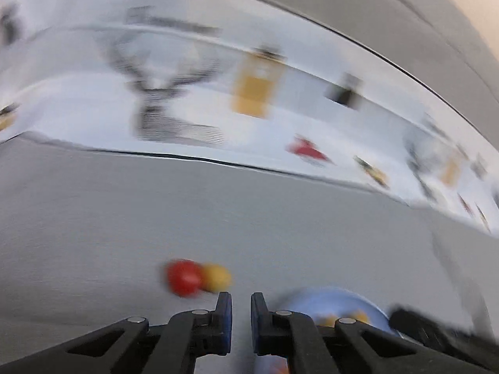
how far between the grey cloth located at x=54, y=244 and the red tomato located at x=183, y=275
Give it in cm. 12 cm
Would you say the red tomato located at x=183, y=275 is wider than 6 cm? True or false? false
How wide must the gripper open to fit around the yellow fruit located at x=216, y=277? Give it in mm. 27 mm
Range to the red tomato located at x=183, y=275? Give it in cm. 25 cm
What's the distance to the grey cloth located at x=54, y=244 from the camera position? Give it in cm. 22 cm
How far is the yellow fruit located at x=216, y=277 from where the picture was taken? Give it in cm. 26 cm
